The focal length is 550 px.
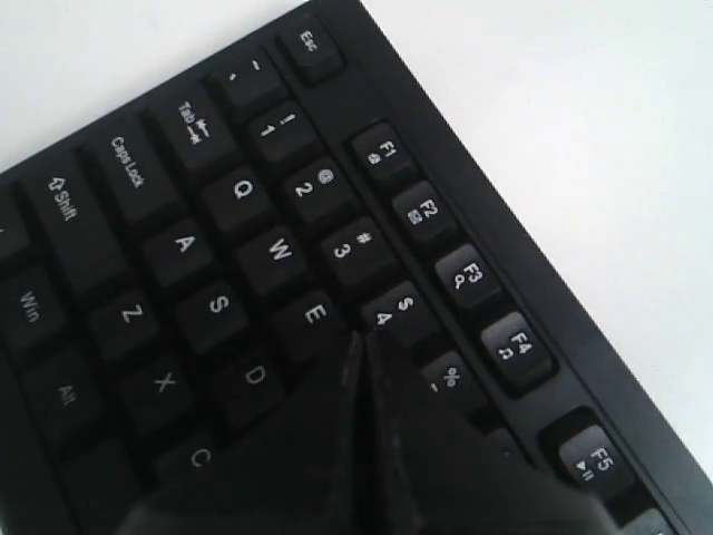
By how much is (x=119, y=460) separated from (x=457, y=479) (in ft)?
0.313

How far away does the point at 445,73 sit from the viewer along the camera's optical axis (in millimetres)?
169

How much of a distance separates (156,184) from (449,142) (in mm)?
77

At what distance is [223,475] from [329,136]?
101 mm

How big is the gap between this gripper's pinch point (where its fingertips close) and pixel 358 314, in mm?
21

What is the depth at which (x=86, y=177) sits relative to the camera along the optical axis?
0.146 meters

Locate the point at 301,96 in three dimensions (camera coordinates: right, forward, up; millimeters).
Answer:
(-15, 150, 41)

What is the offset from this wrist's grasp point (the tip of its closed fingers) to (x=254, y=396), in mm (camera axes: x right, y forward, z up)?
(-25, 8, -1)

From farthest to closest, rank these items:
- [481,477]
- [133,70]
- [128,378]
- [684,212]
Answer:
[133,70] > [684,212] > [128,378] > [481,477]

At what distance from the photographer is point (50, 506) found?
128 mm

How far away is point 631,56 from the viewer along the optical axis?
0.167 metres

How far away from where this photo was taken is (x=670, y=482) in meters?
0.120

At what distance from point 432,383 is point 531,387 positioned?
23mm

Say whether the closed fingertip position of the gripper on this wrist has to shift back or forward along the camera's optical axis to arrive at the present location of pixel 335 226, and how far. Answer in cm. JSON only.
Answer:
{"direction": "forward", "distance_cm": 1.9}

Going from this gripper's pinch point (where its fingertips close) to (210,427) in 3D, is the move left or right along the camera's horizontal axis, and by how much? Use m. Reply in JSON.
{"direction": "left", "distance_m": 0.035}

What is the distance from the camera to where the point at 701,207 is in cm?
15.3

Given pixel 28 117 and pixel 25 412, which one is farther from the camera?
pixel 28 117

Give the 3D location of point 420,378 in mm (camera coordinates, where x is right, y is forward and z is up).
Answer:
(11, 93, -23)

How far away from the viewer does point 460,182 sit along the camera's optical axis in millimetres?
142

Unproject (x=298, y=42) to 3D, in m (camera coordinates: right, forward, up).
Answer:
(-0.016, 0.153, 0.056)

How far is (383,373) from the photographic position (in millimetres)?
94

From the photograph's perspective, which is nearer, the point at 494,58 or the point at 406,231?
the point at 406,231

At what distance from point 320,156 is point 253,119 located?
0.021m

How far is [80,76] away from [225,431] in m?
0.120

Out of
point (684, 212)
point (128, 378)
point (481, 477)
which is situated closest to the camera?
point (481, 477)

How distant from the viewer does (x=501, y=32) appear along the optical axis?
171mm
